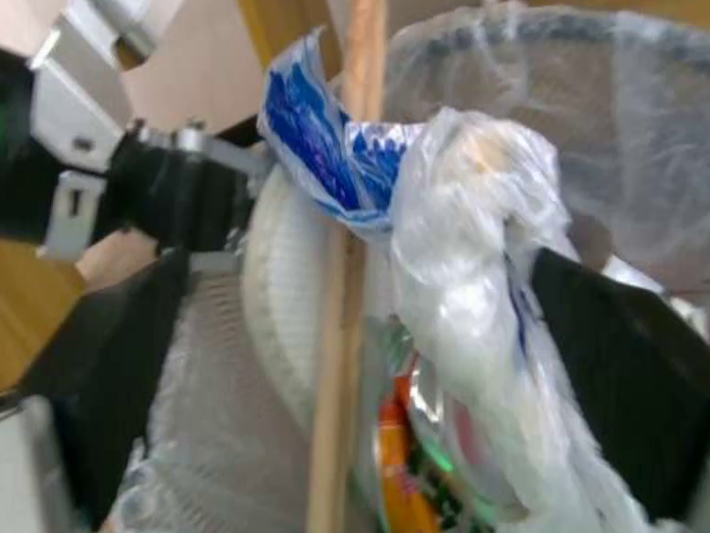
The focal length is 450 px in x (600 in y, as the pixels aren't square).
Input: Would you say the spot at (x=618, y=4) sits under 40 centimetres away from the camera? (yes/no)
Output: no
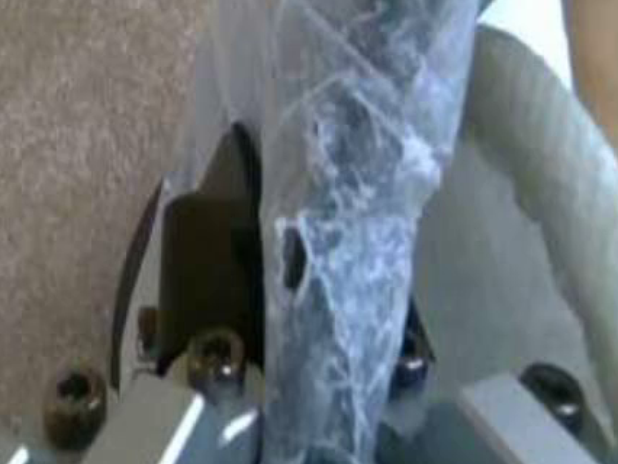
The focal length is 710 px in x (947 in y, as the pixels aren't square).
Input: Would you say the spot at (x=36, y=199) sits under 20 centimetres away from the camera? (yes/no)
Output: no
